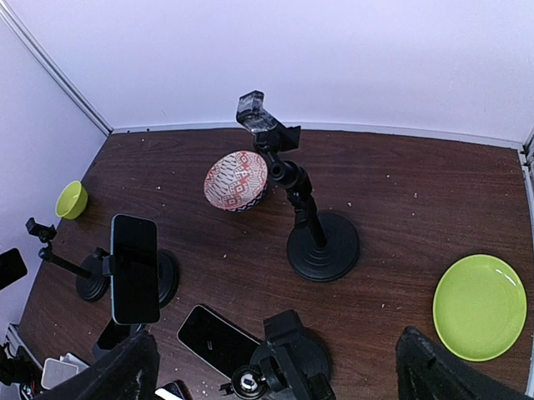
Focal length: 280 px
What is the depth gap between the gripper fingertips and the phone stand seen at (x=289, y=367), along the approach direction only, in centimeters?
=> Measured along the approach axis, the fingertips are short of the phone stand seen at (x=289, y=367) by 4.0 centimeters.
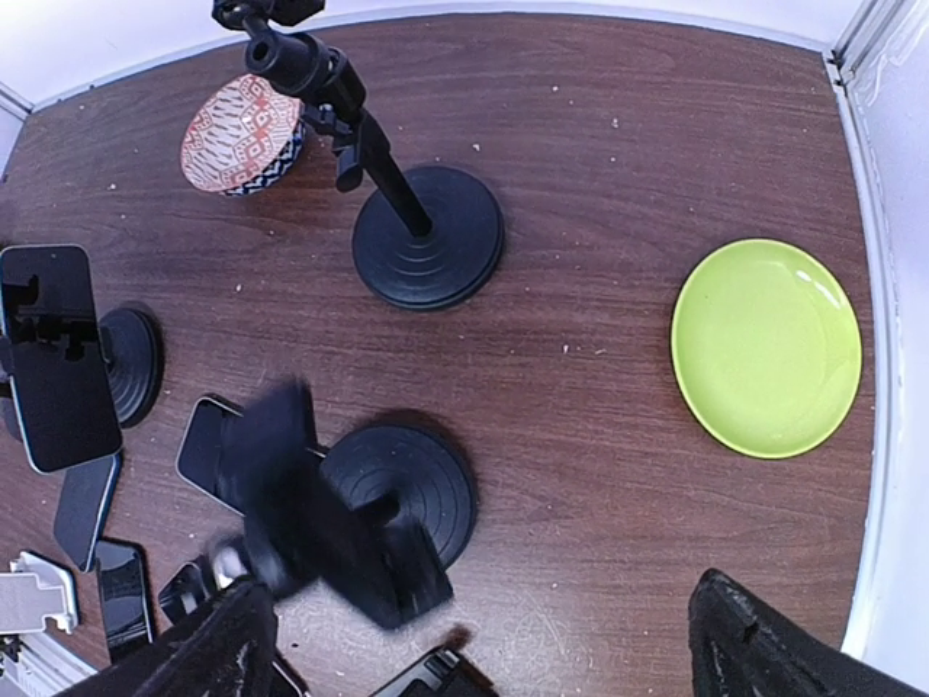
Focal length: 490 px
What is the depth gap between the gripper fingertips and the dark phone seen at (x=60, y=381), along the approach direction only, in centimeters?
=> Measured along the approach axis, the fingertips are short of the dark phone seen at (x=60, y=381) by 14.4 centimeters.
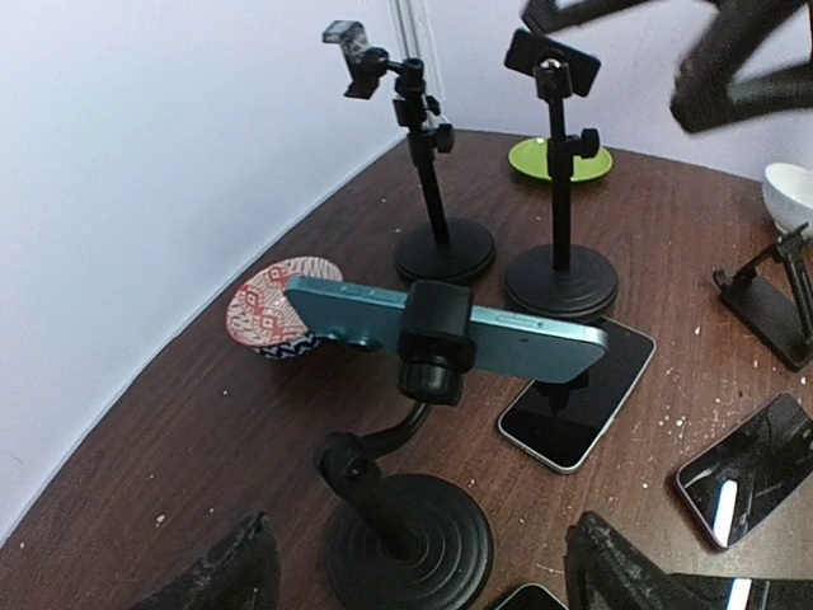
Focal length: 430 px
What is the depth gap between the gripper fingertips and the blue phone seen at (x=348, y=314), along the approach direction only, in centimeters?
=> Measured along the approach axis, the fingertips are short of the blue phone seen at (x=348, y=314) by 10.7 centimeters.
